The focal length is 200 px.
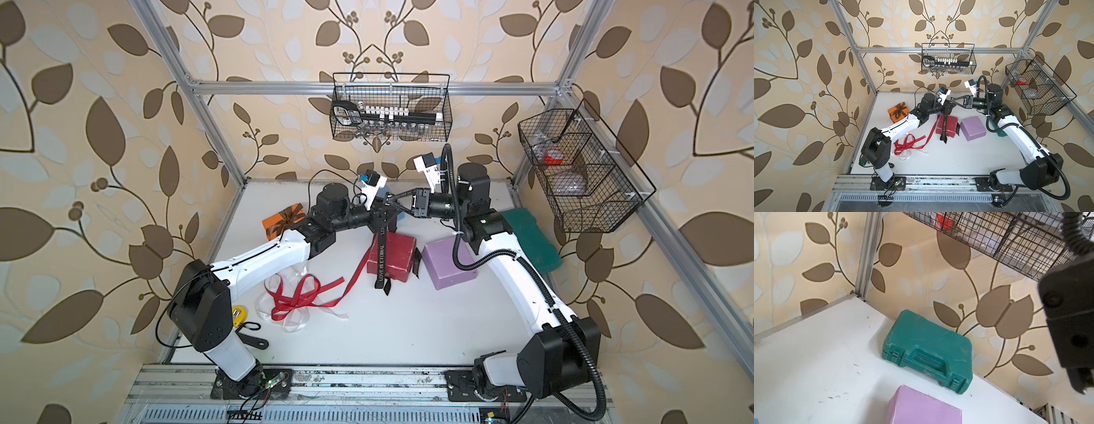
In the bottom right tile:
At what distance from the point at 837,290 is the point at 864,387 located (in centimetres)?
35.5

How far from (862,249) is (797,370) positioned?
1.383 feet

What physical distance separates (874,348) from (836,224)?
1.071 feet

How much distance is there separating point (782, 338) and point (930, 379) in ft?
1.230

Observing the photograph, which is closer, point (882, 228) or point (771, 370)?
point (771, 370)

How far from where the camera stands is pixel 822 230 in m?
0.501

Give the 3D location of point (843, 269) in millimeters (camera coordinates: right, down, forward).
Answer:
(-259, -143, 631)

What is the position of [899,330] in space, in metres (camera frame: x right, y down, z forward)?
(-0.066, 0.033, 0.540)

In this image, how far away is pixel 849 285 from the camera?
700 mm

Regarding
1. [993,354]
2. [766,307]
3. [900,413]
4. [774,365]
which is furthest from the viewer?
[993,354]

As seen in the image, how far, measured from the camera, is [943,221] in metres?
0.435

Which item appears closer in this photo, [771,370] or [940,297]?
[771,370]

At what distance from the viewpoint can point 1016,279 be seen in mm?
552

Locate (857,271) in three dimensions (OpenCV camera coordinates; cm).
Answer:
(-23.6, -15.3, 70.5)

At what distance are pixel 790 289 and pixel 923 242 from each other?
1.266 feet

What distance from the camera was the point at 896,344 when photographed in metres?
0.493

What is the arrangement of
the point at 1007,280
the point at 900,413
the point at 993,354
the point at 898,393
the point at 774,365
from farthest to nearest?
the point at 993,354
the point at 1007,280
the point at 774,365
the point at 898,393
the point at 900,413

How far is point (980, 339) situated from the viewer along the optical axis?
64.9 centimetres

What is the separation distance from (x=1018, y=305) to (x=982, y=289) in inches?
4.22

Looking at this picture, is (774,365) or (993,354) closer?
(774,365)

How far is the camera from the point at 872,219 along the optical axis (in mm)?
624

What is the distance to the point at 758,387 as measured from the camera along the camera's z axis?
0.345 meters

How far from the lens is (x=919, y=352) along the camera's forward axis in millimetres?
516
